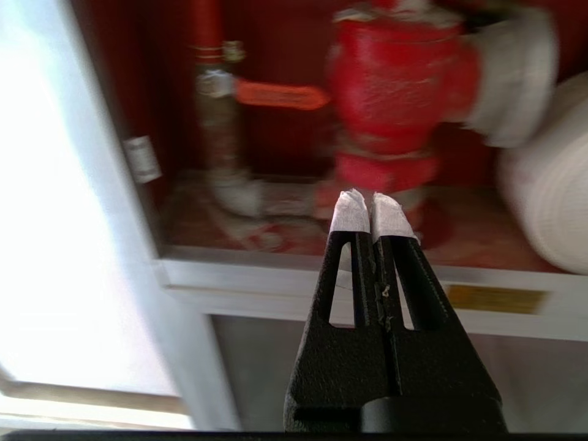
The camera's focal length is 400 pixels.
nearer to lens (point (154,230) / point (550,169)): Point (550,169).
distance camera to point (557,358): 0.40 m.
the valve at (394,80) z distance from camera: 0.28 m.
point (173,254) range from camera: 0.39 m.
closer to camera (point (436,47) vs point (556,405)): Point (436,47).
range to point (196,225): 0.43 m.
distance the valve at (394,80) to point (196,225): 0.25 m.
